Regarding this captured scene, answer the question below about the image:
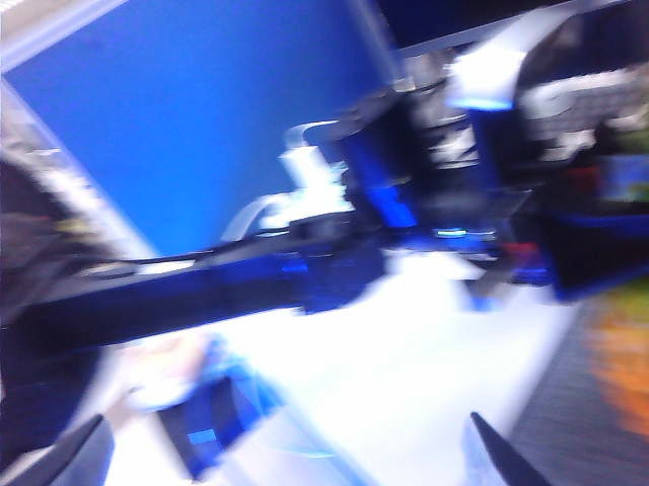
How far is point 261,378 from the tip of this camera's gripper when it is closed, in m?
0.49

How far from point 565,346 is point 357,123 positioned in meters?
0.24

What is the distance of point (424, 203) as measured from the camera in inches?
11.28

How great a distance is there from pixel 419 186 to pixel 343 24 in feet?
2.37

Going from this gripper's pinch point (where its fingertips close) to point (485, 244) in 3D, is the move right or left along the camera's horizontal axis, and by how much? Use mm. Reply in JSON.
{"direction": "right", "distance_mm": 91}

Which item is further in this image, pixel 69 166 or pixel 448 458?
pixel 69 166

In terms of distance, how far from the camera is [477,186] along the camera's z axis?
10.15 inches

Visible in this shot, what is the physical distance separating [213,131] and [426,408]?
0.59 metres

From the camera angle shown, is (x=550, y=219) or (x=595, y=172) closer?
(x=550, y=219)

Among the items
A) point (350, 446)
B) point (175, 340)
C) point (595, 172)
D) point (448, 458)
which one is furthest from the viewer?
point (175, 340)

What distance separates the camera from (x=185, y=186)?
0.78m

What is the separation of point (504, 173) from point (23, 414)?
0.38 m

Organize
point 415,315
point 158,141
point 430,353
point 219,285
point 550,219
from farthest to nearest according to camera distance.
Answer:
point 158,141, point 415,315, point 430,353, point 219,285, point 550,219

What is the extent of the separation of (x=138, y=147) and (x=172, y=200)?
101 mm

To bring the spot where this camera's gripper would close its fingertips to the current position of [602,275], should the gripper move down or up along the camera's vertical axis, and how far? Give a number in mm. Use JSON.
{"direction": "up", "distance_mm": 21}

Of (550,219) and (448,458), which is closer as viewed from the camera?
(550,219)

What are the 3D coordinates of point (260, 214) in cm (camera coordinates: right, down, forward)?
(-13.3, -5.2, 87.3)

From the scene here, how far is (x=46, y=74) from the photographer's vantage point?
0.64m

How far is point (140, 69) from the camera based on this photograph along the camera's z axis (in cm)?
71.0

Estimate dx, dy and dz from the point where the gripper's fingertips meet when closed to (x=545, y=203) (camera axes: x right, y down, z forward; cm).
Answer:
(10.9, -5.5, 12.1)

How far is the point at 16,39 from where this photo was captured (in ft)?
2.04

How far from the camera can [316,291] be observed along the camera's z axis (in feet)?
1.07

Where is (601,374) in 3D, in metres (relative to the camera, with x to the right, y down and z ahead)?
(0.194, 0.095, 0.332)

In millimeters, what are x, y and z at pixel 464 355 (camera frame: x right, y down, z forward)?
(125, 106, 428)

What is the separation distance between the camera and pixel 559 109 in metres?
0.60

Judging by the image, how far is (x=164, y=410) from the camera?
3.667ft

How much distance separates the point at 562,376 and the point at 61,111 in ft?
2.31
